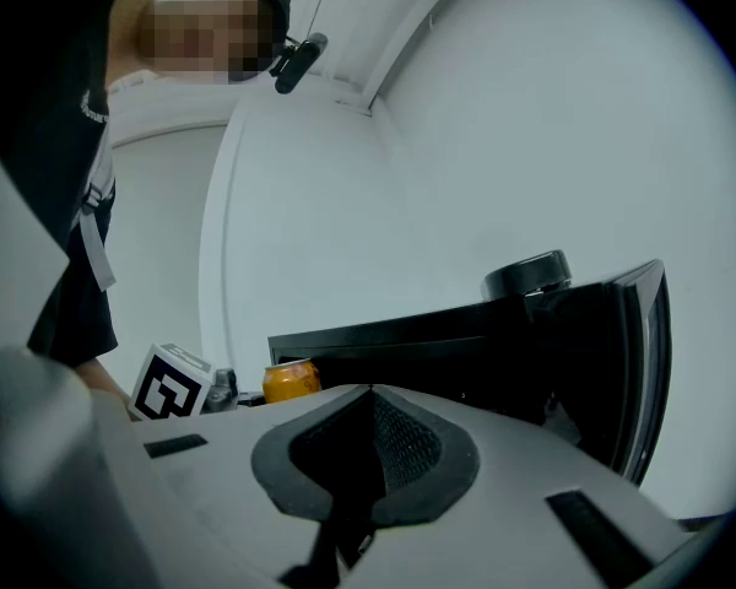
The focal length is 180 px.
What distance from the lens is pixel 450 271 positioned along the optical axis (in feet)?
2.780

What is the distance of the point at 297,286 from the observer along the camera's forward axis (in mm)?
725

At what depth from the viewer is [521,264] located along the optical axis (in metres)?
0.065

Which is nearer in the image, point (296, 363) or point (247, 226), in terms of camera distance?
point (296, 363)

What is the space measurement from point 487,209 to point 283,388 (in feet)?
2.905

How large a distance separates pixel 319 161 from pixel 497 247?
3.254 feet

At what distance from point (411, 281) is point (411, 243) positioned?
22.7 cm

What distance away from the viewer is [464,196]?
739mm

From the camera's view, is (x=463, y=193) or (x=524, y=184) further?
(x=463, y=193)

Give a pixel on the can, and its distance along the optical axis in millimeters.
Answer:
(292, 381), 165 millimeters

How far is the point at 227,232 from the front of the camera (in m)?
0.645

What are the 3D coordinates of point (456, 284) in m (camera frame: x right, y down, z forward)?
(0.419, -0.050, 0.823)

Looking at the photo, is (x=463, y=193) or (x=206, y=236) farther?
(x=463, y=193)

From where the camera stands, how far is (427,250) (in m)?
0.949

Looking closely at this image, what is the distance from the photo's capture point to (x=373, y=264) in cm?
88.0

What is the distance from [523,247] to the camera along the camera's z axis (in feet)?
1.831

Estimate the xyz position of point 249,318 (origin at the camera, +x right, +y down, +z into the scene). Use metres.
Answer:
(-0.446, 0.088, 0.628)

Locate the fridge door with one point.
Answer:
(633, 356)

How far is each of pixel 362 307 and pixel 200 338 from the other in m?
0.654
